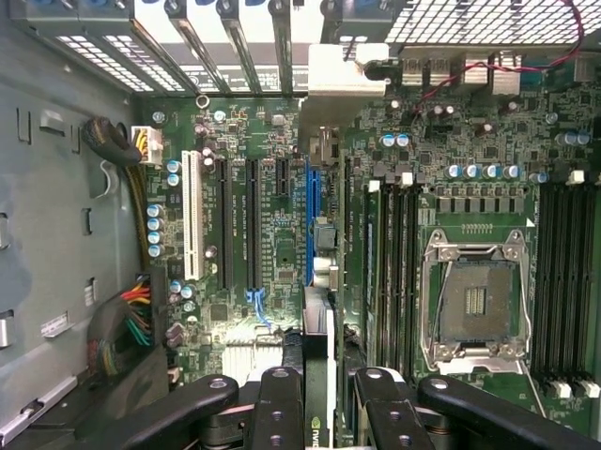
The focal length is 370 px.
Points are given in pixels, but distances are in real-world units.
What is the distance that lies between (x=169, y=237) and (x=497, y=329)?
0.791 feet

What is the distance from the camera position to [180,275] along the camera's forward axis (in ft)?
0.84

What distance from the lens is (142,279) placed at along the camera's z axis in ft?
0.76

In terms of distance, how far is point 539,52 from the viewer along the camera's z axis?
222 mm

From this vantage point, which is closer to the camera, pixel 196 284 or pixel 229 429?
pixel 229 429

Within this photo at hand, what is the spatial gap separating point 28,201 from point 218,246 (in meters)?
0.12

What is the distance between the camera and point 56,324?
17.3 cm

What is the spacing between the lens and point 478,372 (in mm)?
267

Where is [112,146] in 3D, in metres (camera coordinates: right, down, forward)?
(-0.099, -0.044, 0.193)

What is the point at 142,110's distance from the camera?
0.25m

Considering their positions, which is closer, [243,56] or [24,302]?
[24,302]

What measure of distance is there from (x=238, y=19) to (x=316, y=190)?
0.407ft

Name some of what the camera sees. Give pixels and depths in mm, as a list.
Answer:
- green motherboard (264, 141): 253 mm
- gpu (318, 323): 136 mm
- bare metal-framed CPU socket (474, 300): 262 mm

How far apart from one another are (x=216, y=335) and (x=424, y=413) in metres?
0.19

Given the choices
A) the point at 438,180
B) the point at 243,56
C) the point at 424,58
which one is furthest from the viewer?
the point at 438,180

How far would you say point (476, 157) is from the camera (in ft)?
0.84

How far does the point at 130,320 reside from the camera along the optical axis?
0.22 m

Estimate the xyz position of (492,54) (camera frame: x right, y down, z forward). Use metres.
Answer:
(0.117, -0.106, 0.223)
